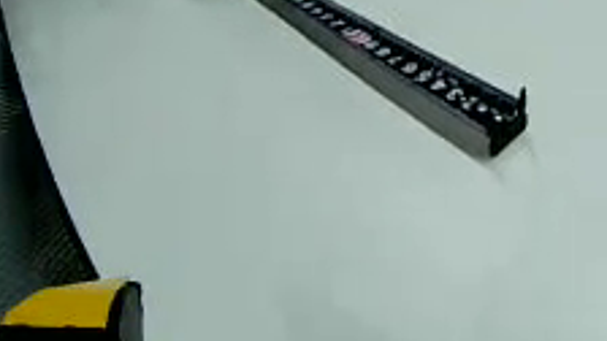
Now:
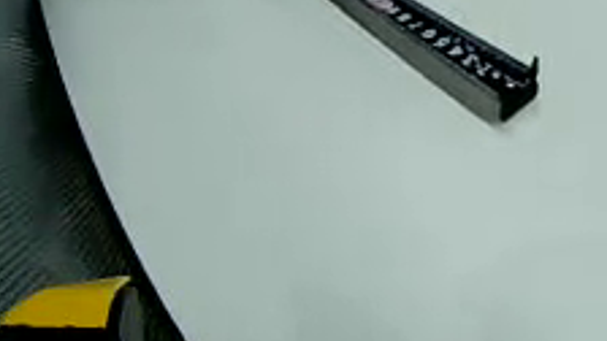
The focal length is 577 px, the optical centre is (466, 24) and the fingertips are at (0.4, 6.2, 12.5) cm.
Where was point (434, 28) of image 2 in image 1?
[415, 62]
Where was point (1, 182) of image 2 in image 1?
out of view
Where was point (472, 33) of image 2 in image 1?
[455, 66]
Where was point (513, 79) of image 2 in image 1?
[500, 112]
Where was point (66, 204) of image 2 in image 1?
[42, 256]
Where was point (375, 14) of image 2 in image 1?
[353, 50]
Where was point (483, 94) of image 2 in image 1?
[470, 129]
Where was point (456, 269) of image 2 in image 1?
[450, 300]
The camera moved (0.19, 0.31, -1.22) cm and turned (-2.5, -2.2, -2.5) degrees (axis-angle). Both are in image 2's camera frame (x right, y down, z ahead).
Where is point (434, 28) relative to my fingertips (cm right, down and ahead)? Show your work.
Same point in image 1: (415, 62)
Lens distortion: small
Corrected for the turn = (415, 62) rotated by (2.5, 2.2, 2.5) degrees = (436, 35)
Shift in y = 35 - 28 = 7 px, too small to triangulate
Depth by eye ≈ 29.1 cm
Right of the camera = (x - centre x) · depth / focal length = (434 - 466) · 29.1 / 577 = -1.6 cm
Down from the camera = (y - centre y) · depth / focal length = (28 - 24) · 29.1 / 577 = 0.2 cm
From the fingertips = (right, down, depth) - fingertips = (-1.6, 0.2, 29.1) - (0.4, 6.2, 12.5) = (-2.0, -6.0, 16.6) cm
Would closing now pinch that exact spot? no
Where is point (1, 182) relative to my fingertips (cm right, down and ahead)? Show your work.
Same point in image 1: out of view, so can't triangulate
Depth by eye ≈ 21.6 cm
Right of the camera ≈ -23.9 cm
Down from the camera ≈ 8.1 cm
From the fingertips = (right, down, depth) - fingertips = (-23.9, 8.1, 21.6) - (0.4, 6.2, 12.5) = (-24.3, 1.9, 9.1) cm
Would closing now pinch that exact spot? no
